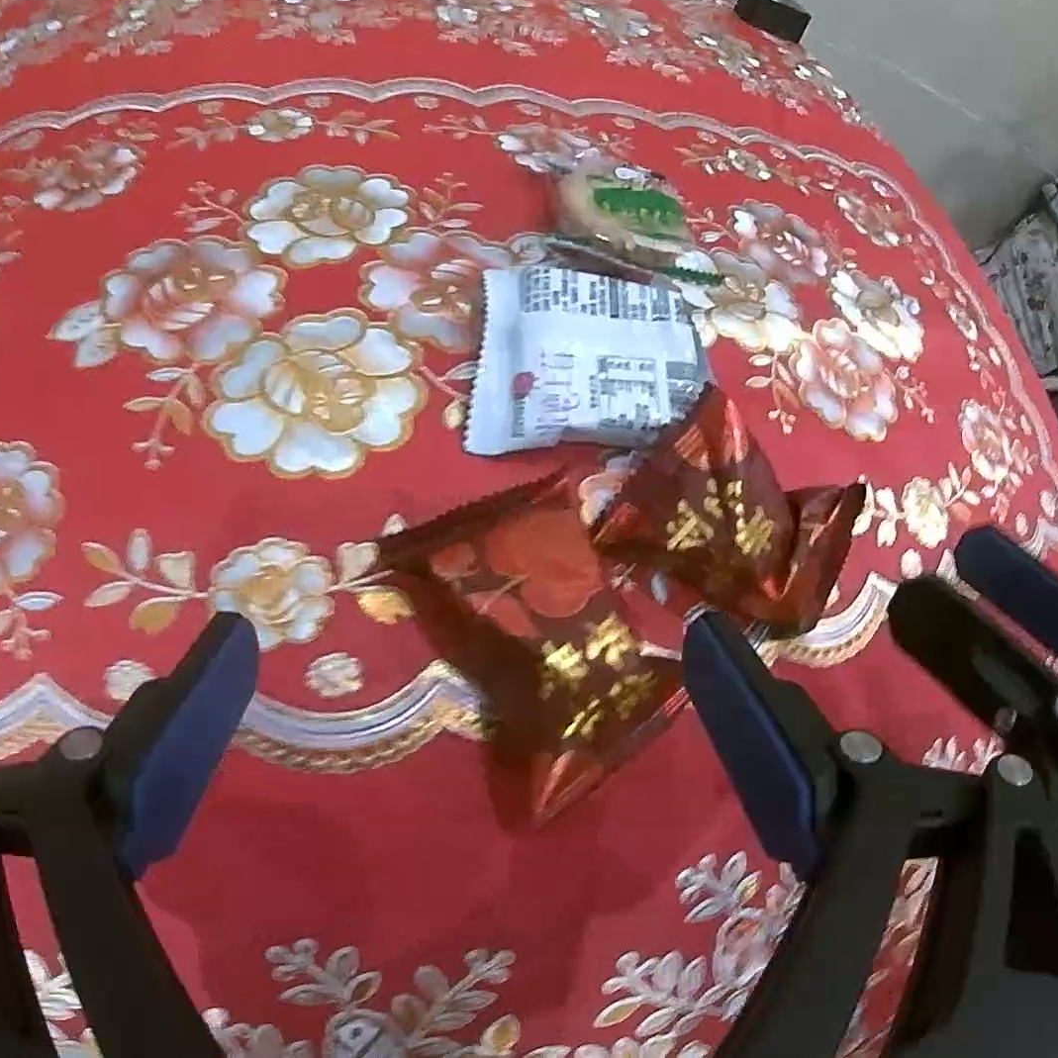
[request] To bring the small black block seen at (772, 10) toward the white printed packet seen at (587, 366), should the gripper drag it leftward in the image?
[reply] yes
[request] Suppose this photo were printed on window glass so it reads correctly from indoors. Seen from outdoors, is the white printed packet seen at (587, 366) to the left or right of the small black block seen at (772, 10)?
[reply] right
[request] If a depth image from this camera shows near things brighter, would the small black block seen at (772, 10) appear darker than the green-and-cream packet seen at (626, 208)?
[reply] yes
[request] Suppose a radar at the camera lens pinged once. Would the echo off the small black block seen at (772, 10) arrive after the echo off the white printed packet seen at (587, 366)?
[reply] yes
